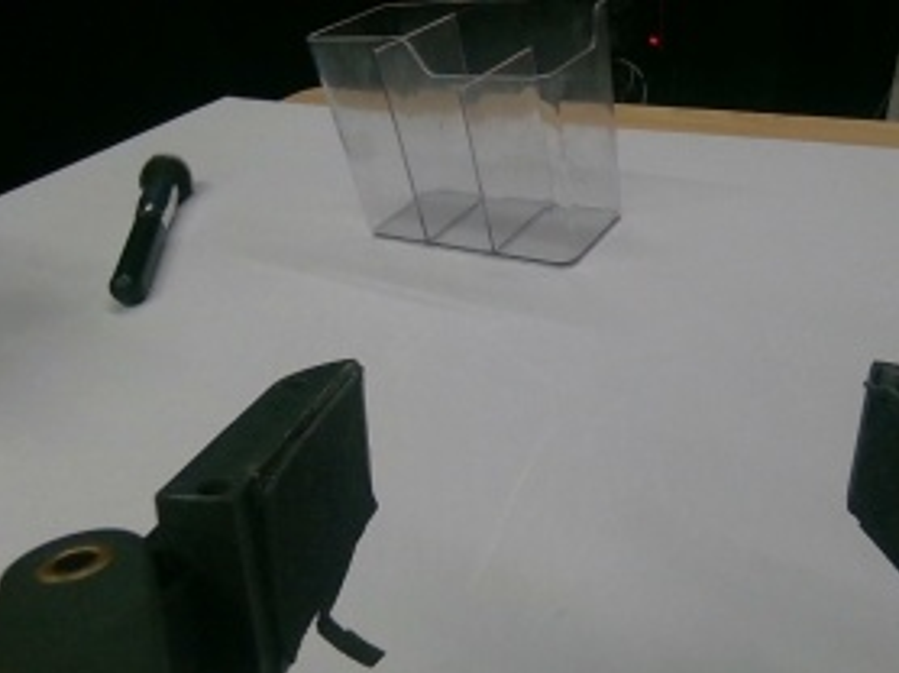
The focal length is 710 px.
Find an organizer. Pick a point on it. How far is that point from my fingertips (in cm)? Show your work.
Where the fingertips would meet: at (610, 428), depth: about 11.2 cm
Organizer: at (467, 85), depth: about 28.6 cm
Ahead = object depth - fingertip depth = 28.6 - 11.2 = 17.4 cm
Right of the fingertips: about -4.5 cm
Down from the fingertips: about -12.9 cm
Total distance = sqrt(ahead^2 + right^2 + down^2) = sqrt(17.4^2 + (-4.5)^2 + (-12.9)^2) = 22.1 cm
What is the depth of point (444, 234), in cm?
35.0
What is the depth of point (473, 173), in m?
0.314
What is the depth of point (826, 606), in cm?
18.0
